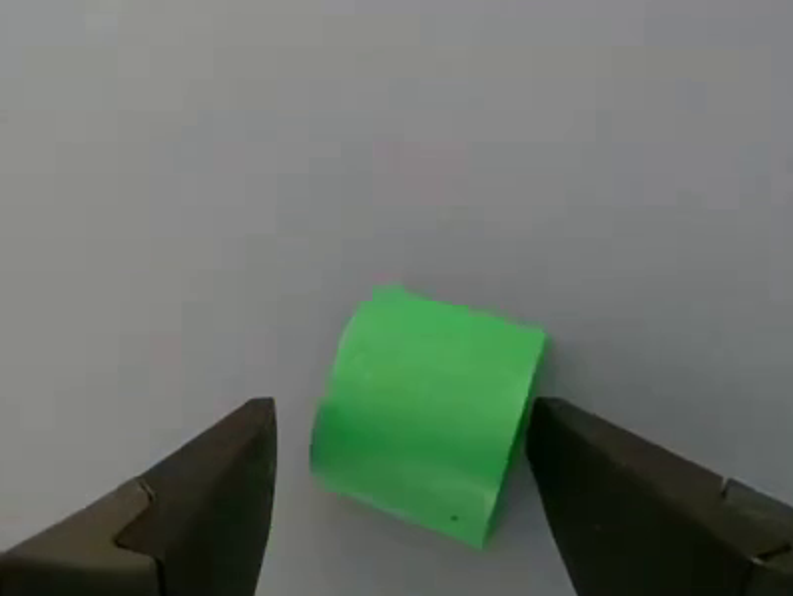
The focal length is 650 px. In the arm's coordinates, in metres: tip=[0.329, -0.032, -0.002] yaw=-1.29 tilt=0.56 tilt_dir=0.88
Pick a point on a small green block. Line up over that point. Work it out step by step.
Small green block: at (425, 413)
Where the gripper would land: (403, 421)
Error right in the picture ≈ 0.006 m
Error up in the picture ≈ 0.002 m
Picture right, in the arm's axes = (cos(yaw), sin(yaw)) = (cos(-1.29), sin(-1.29)) = (0.277, -0.961)
Picture up, in the arm's axes = (-sin(yaw), cos(yaw)) = (0.961, 0.277)
Move = error right × picture right + error up × picture up = 0.006 × (0.277, -0.961) + 0.002 × (0.961, 0.277) = (0.004, -0.005) m
Target = tip + move = (0.329, -0.032) + (0.004, -0.005) = (0.333, -0.037) m
Distance to move = √(0.004² + (-0.005)²) = 0.006 m
Already lined up (within 0.02 m)? 0.006 < 0.02, so yes
